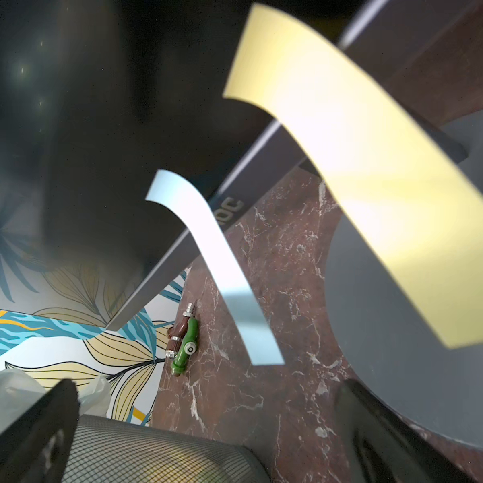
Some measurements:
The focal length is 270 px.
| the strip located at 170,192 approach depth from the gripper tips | 0.036 metres |
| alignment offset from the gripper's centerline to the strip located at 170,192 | 0.014 metres to the left and 0.056 metres up |
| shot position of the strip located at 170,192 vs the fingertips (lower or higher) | higher |
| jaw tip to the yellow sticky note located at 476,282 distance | 0.080 metres |
